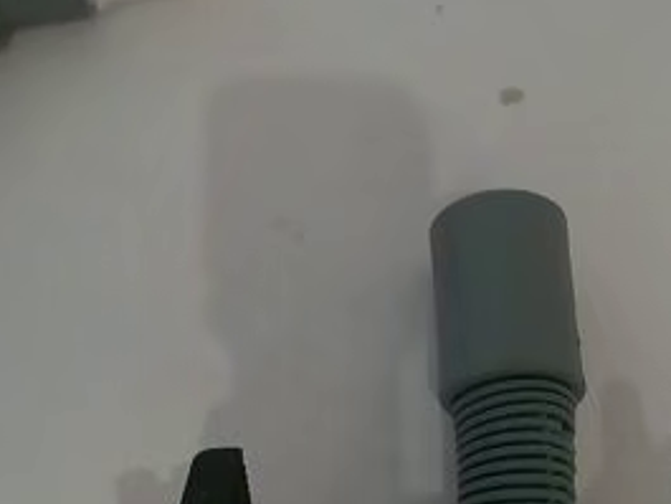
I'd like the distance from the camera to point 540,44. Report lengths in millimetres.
around 256 mm
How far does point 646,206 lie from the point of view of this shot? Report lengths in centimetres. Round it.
around 24 cm
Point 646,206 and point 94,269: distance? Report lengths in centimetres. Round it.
around 13 cm
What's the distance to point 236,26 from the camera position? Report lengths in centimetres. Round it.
around 26 cm
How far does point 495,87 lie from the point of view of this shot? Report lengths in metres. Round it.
around 0.25 m
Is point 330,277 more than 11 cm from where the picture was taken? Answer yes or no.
yes
